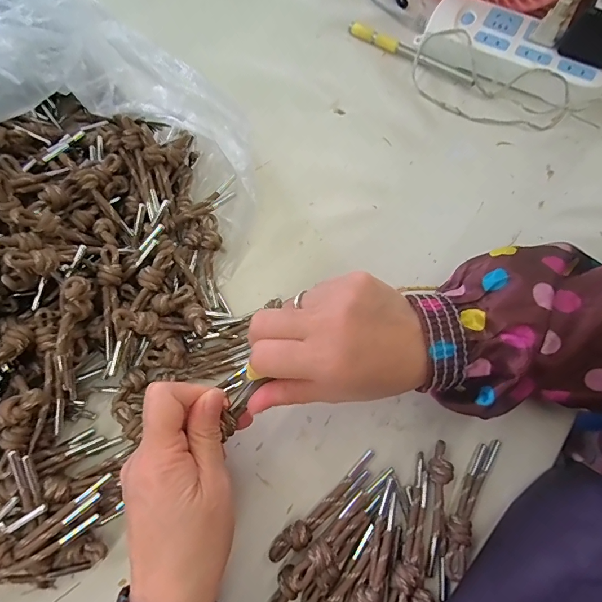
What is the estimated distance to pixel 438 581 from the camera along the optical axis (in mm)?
256

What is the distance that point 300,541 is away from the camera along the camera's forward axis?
0.255 metres

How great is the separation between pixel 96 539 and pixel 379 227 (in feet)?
1.038

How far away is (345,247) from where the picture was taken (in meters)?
0.349

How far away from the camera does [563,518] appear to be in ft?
0.763

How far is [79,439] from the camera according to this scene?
0.916ft

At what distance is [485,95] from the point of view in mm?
405

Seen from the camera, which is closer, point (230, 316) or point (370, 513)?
point (370, 513)

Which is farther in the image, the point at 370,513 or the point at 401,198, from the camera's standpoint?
the point at 401,198

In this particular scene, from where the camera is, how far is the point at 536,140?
0.386 m

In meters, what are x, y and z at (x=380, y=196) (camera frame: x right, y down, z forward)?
(0.073, -0.096, 0.368)

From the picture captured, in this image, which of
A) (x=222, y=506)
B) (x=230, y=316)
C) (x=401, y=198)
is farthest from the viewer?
(x=401, y=198)

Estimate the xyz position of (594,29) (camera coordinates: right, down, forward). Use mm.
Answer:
(266, -246, 362)

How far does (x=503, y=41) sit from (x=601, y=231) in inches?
8.42

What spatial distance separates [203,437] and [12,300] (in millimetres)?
174

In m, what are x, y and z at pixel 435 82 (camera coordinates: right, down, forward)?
(0.140, -0.227, 0.417)

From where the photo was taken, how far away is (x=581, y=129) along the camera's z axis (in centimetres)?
38.9

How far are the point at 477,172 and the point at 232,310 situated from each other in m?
0.263

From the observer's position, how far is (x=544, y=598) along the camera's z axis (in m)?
0.193

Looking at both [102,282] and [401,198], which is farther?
[401,198]

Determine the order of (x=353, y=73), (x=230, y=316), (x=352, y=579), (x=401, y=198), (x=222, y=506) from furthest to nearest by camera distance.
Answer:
(x=353, y=73) → (x=401, y=198) → (x=230, y=316) → (x=352, y=579) → (x=222, y=506)

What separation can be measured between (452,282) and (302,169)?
18.7 centimetres

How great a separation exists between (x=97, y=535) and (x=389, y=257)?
299 mm
